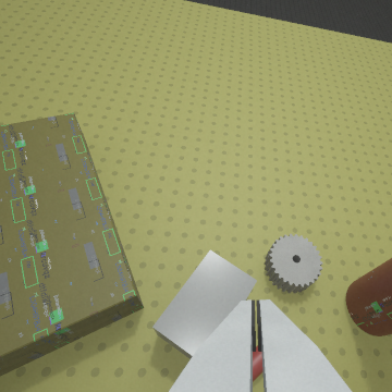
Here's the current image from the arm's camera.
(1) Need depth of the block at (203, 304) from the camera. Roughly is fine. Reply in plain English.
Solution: Looking through the camera, the block at (203, 304) is about 21 centimeters away.
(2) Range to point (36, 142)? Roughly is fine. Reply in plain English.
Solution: The scene depth at point (36, 142) is 29 centimeters.
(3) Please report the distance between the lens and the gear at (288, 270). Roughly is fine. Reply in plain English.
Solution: The camera sees the gear at (288, 270) at a depth of 24 centimeters.
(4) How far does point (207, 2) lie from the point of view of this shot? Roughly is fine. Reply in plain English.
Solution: Point (207, 2) is at a depth of 227 centimeters.
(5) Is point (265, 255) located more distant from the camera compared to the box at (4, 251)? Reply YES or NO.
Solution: YES
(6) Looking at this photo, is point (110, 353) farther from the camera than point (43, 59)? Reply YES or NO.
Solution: NO
